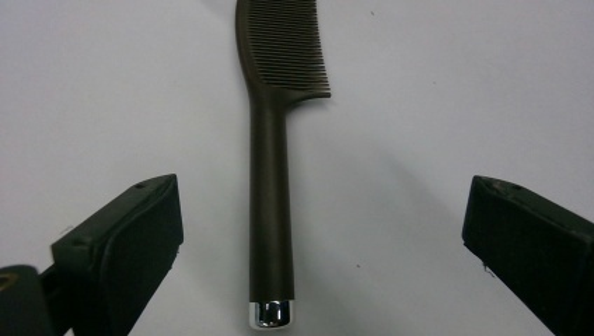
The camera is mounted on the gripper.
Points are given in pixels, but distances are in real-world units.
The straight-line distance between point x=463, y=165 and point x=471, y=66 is 71 mm.
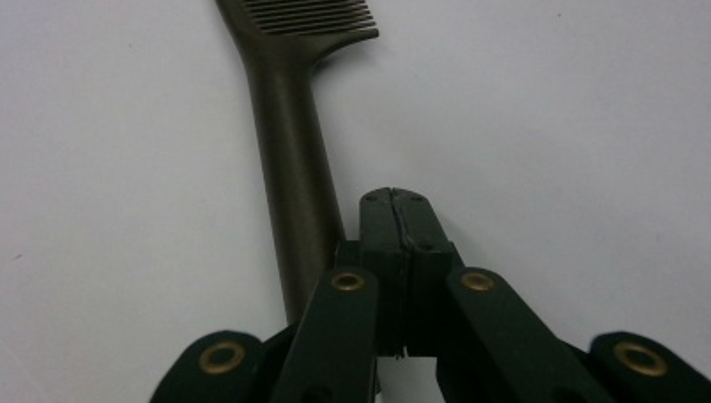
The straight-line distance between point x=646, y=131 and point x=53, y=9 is 209 mm.
